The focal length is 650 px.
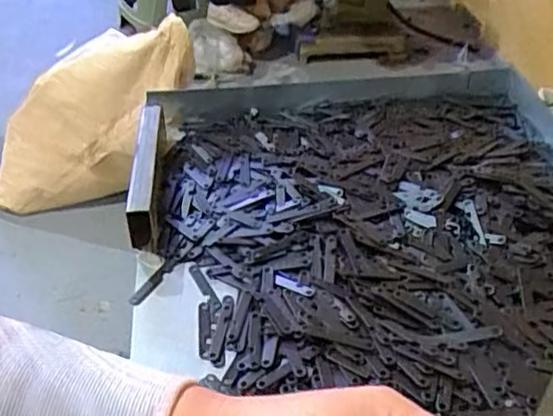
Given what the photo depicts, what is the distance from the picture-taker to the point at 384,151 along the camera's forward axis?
0.619m

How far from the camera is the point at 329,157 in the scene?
2.017 feet

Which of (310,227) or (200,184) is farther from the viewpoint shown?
(200,184)

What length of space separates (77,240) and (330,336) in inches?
54.43

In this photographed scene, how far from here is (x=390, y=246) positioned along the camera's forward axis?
516 mm

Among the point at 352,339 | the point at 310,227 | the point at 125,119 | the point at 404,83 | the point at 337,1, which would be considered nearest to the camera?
the point at 352,339

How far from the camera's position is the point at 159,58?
5.599ft

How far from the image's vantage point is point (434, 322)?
0.463 m

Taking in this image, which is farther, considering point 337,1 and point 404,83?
point 337,1

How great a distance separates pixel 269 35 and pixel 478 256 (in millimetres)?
2085

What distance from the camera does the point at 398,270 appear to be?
0.495 metres

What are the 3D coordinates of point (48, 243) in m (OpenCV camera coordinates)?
(-0.614, 0.096, 1.744)

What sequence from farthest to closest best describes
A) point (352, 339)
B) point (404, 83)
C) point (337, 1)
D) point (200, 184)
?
point (337, 1), point (404, 83), point (200, 184), point (352, 339)

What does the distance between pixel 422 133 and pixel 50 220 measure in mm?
1368

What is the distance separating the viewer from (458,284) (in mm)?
485

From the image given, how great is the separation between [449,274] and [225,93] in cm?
32.8

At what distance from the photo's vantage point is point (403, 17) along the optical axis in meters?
2.768

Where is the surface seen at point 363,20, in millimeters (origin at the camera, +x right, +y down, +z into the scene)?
(349, -752, 2624)

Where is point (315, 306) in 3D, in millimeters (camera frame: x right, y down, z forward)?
(28, 71, 471)

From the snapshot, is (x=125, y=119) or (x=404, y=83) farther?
(x=125, y=119)

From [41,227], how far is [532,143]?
143.1 cm

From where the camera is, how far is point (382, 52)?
7.940 ft

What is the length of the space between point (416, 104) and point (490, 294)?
0.276 metres
